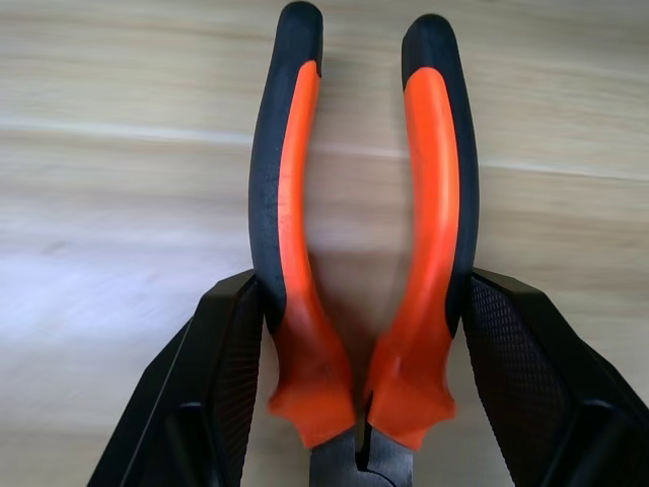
Input: Is the surface at (388,363) further away from the camera than the surface at (138,239)? Yes or no?
Output: No
Input: Is the surface at (57,162) out past 2.3 inches from the camera? Yes or no?
Output: Yes
Input: Camera-to-surface at (22,336) range (inches)? A rough figure will do.
Output: Approximately 4 inches
Input: So how far away from us is the surface at (169,221) in this picture (inches)? A rough figure will do.
Output: Approximately 4 inches
Input: The surface at (265,132) — depth (inches)? A rough figure will do.
Output: Approximately 4 inches
